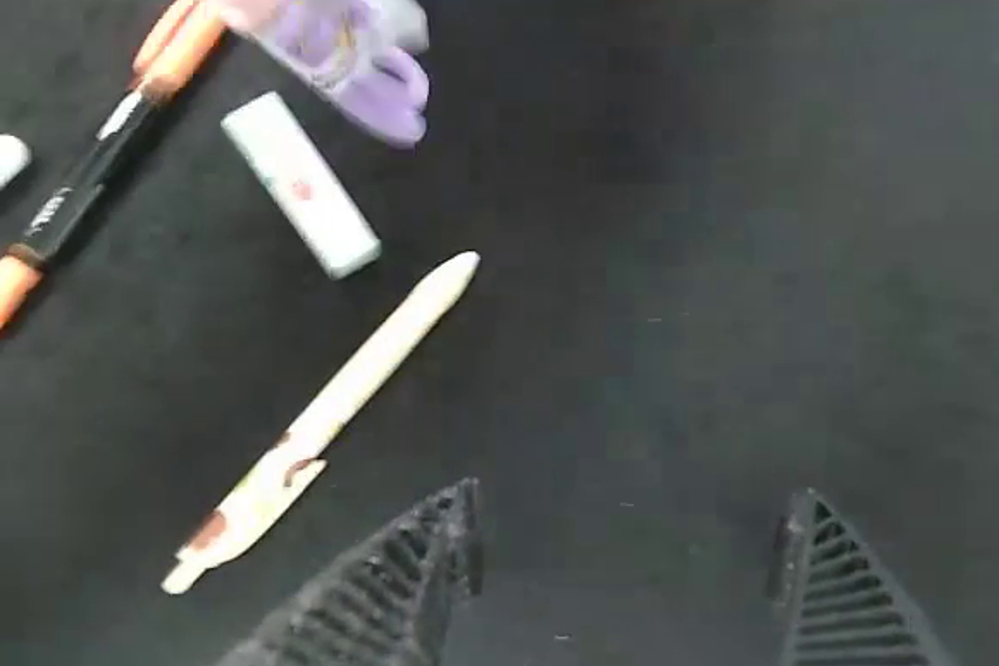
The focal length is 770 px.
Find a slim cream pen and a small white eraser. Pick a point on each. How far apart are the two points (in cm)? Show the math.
Slim cream pen: pixel (329, 413), depth: about 25.5 cm
Small white eraser: pixel (297, 205), depth: about 25.6 cm
Difference in the image plane: about 6.9 cm
Depth difference = 25.6 - 25.5 = 0.1 cm
Straight-line distance = sqrt(difference in the image plane^2 + depth difference^2) = sqrt(6.9^2 + 0.1^2) = 6.9 cm
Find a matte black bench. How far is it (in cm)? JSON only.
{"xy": [827, 250], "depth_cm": 30.3}
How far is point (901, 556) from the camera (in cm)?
29.1
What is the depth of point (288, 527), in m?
0.252
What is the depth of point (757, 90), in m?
0.305
